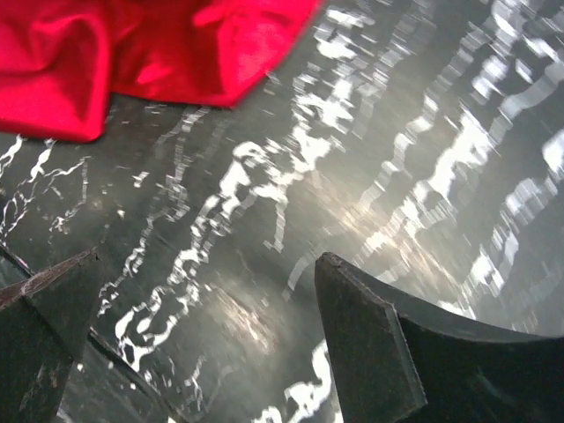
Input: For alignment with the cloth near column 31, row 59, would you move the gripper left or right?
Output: left
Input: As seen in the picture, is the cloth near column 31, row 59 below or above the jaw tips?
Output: above
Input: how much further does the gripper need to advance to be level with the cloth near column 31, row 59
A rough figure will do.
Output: approx. 9 inches
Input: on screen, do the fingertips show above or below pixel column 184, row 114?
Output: below
